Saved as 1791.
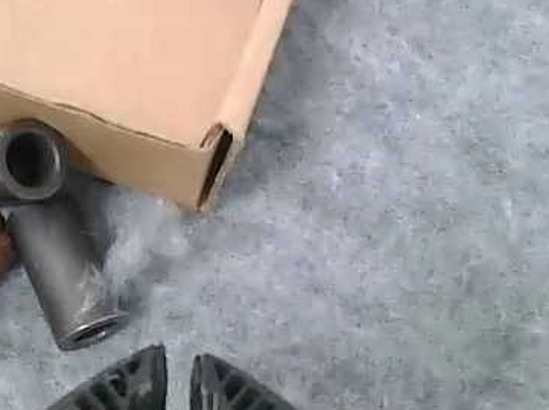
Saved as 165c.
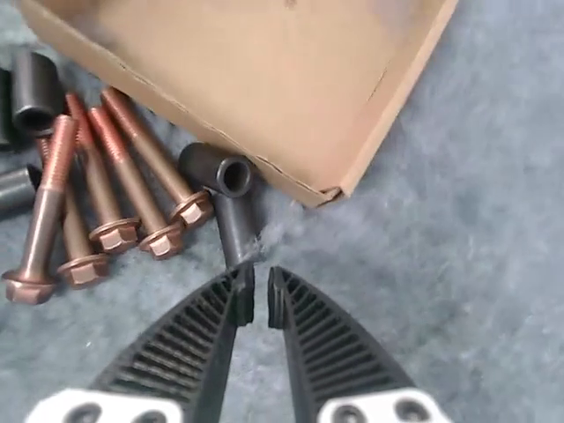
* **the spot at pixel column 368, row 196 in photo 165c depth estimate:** 20.3cm
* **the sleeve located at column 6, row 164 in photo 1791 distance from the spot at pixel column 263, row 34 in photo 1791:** 6.2cm
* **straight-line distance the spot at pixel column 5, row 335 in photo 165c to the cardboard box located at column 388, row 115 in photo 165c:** 18.2cm
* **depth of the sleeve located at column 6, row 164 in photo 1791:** 14.7cm
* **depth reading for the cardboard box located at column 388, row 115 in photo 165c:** 16.2cm
